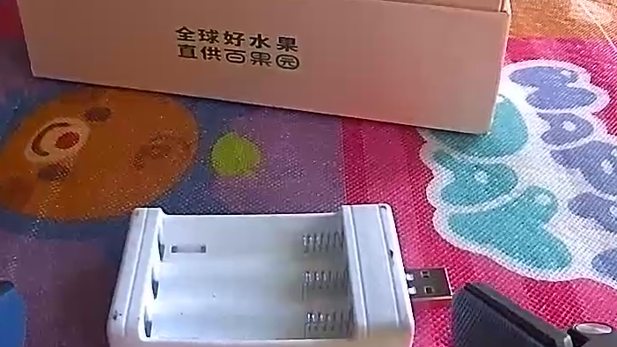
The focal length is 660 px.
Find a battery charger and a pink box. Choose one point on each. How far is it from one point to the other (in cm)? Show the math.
Battery charger: at (260, 288), depth ~ 16.7 cm
Pink box: at (264, 46), depth ~ 24.1 cm
Difference in the image plane ~ 7.2 cm
Depth difference = 24.1 - 16.7 = 7.4 cm
Distance = sqrt(difference in the image plane**2 + depth difference**2) = sqrt(7.2**2 + 7.4**2) = 10.3 cm
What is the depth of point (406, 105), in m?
0.237
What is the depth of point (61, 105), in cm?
26.8
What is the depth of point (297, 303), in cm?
16.3
